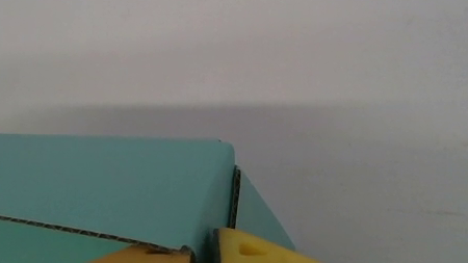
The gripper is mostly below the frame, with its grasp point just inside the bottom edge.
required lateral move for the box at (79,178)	left
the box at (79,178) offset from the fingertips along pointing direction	2 cm
